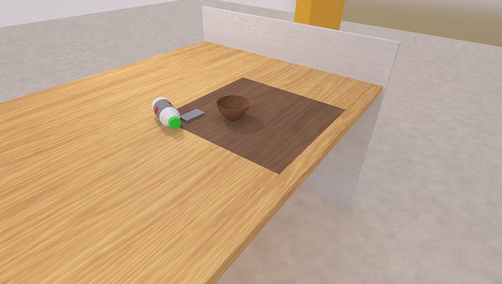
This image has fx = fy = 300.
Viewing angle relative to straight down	56 degrees
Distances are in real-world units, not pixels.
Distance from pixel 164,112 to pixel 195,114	100 millimeters
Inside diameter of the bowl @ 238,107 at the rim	90 millimeters
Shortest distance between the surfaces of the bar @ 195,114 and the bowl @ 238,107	47 millimeters
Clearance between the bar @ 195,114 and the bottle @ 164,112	11 millimeters
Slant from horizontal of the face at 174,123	90 degrees
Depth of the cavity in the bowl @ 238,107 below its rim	44 millimeters
